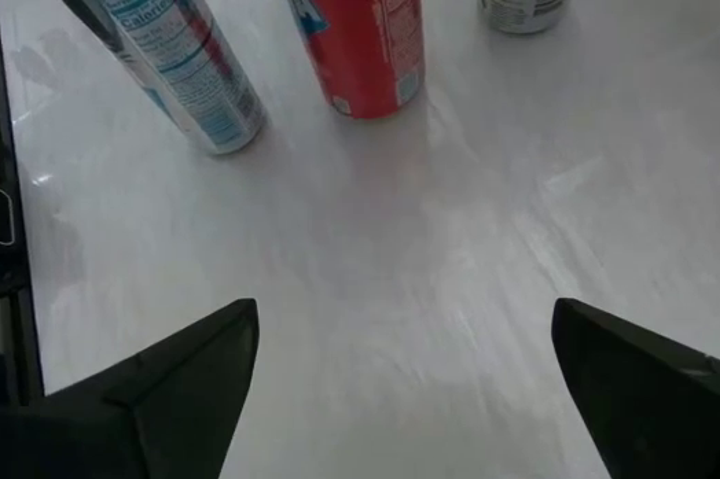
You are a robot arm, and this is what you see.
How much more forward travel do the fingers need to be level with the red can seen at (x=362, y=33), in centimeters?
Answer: I'd say 14.4 cm.
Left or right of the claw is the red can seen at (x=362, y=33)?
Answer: It's left for the red can seen at (x=362, y=33).
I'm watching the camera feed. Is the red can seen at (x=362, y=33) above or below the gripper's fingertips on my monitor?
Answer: The red can seen at (x=362, y=33) appears above the gripper's fingertips in the photo.
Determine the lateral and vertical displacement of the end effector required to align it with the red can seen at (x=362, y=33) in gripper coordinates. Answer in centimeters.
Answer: You'd move 1.4 cm to the left and 7.8 cm up.
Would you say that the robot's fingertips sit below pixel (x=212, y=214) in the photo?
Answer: Yes.
